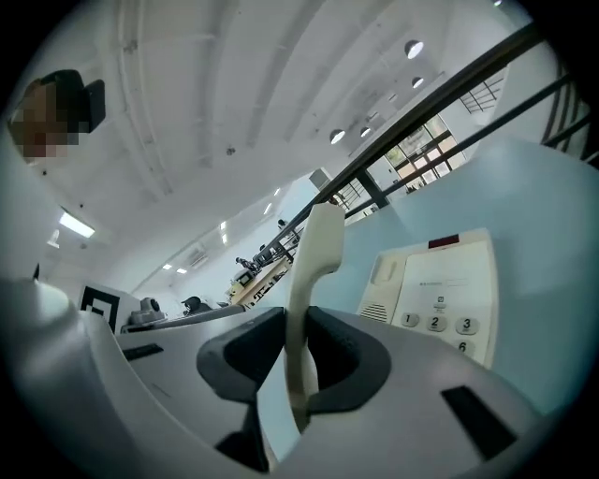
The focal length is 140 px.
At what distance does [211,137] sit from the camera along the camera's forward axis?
9.056ft

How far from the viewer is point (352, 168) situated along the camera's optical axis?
74.3 cm

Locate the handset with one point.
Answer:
(314,266)

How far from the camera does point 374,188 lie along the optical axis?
72.4 cm

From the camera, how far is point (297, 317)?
4.02 inches

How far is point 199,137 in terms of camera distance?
8.210ft

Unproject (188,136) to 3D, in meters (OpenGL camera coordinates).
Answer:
(-2.452, 2.246, -2.233)

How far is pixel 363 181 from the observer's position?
2.435ft

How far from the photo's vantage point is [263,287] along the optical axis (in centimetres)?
157.2

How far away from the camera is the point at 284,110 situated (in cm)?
344.6
